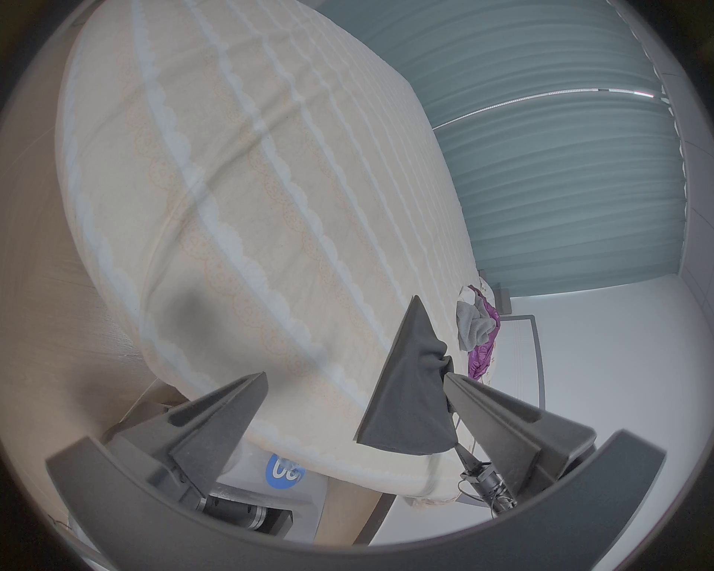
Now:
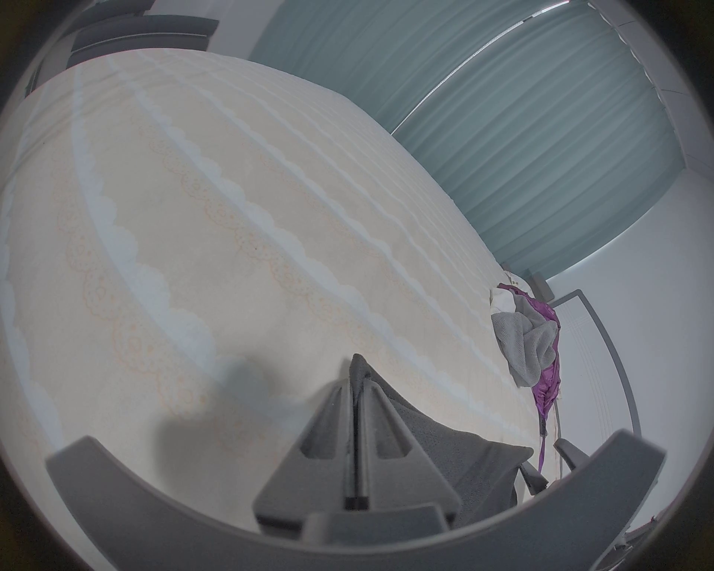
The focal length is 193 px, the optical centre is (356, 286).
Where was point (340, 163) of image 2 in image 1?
[415, 192]
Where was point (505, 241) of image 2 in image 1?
[490, 254]
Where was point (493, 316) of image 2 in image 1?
[458, 301]
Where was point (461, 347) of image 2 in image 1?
[440, 307]
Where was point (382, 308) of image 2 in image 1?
[421, 278]
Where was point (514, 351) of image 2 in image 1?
[464, 326]
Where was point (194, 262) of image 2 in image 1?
[389, 250]
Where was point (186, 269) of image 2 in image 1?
[388, 252]
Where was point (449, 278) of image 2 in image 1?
[443, 272]
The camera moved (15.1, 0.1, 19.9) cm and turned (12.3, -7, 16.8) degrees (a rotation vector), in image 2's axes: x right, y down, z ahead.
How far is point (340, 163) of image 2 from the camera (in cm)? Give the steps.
In image 1: (415, 192)
Lens distortion: too large to triangulate
Depth ≈ 23.1 cm
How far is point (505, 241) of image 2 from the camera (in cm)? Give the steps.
In image 1: (490, 254)
Lens distortion: too large to triangulate
Depth ≈ 126.0 cm
